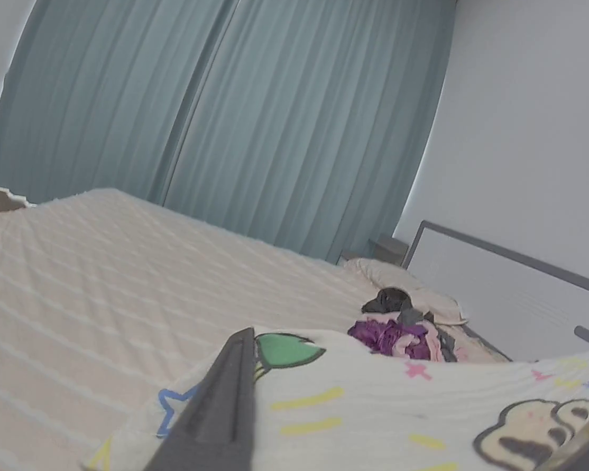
Q1. Is pixel (119,93) more in the foreground than pixel (365,234)? (Y/N)
A1. Y

Q2. Is pixel (347,218) more in the foreground than pixel (122,103)? (Y/N)
A2. N

Q3. Is pixel (57,286) more in the foreground than pixel (445,82)? (Y/N)
A3. Y

